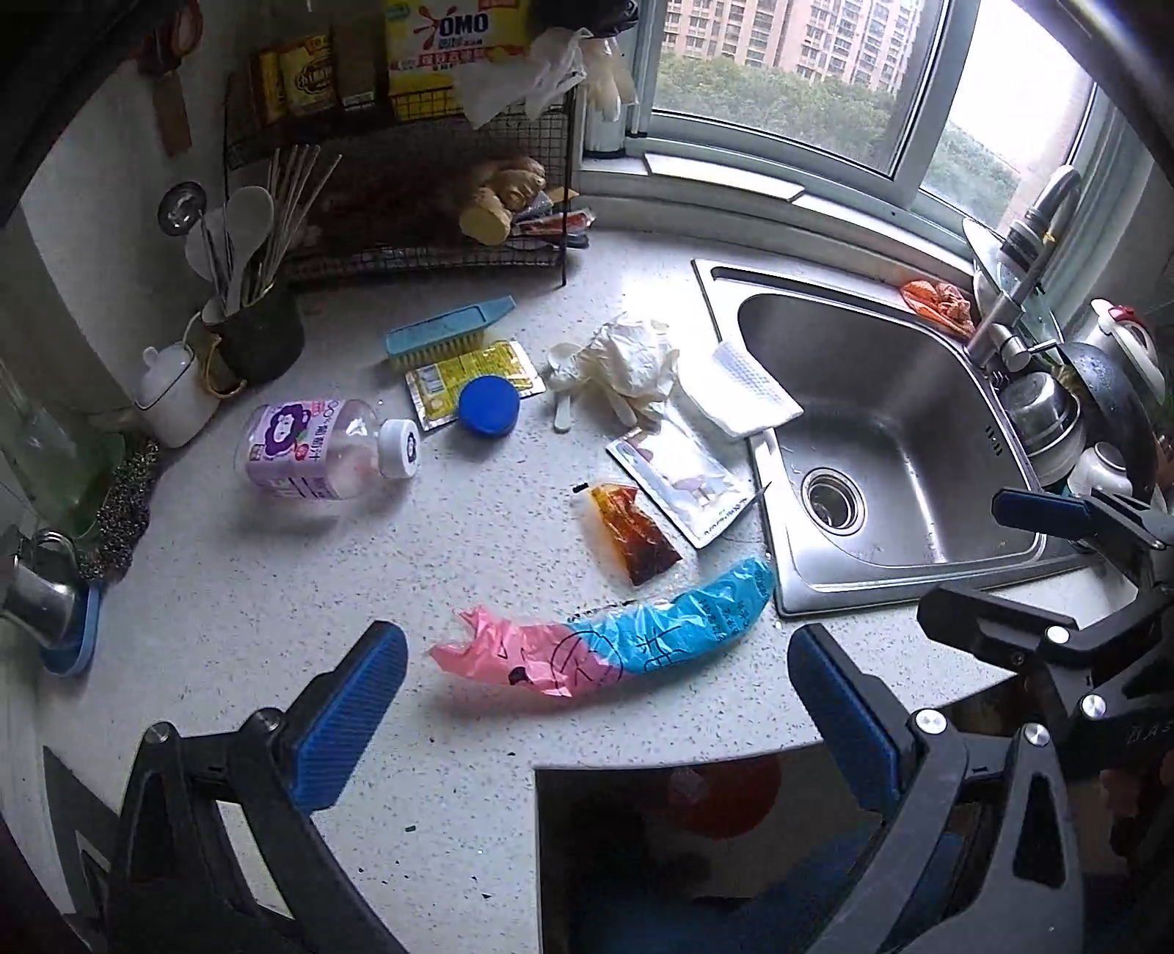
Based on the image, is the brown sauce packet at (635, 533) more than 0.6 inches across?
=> yes
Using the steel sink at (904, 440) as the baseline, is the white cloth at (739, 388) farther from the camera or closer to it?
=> closer
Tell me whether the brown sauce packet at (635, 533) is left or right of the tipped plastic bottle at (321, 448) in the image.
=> right
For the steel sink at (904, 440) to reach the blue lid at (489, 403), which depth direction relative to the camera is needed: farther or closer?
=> closer
